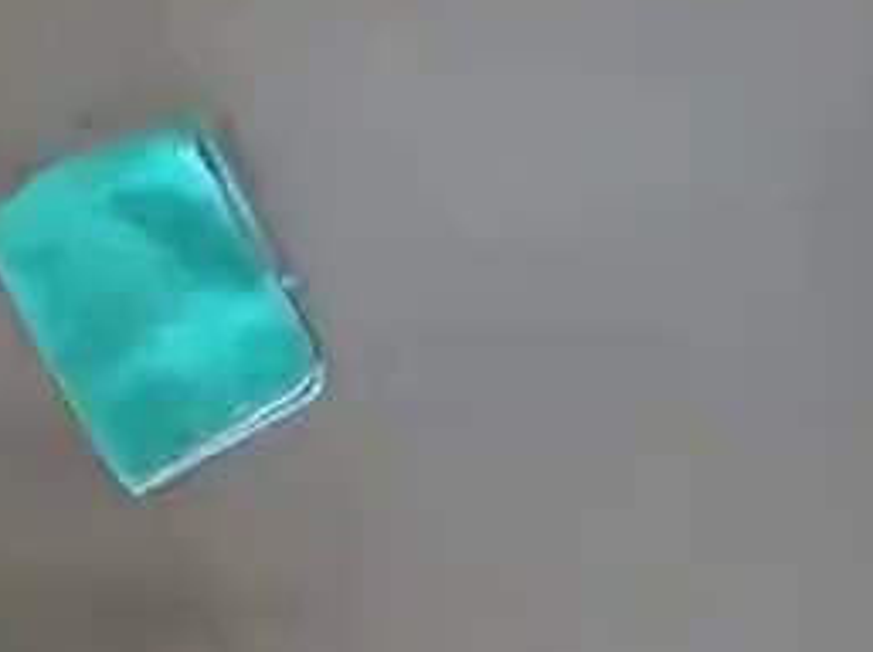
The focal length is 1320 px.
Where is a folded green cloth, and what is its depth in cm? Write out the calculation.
Position in the image: (151, 307)
Edges: (74, 153), (238, 442)
Apparent size = √((238 − 74)² + (442 − 153)²) = 332 px
Physical size ≈ 15.1 cm
Distance from the camera = focal length × physical size / apparent size = 1320 × 15.1 / 332 = 60.0 cm
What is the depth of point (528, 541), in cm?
62.4
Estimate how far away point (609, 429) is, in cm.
62.0
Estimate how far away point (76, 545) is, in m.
0.62
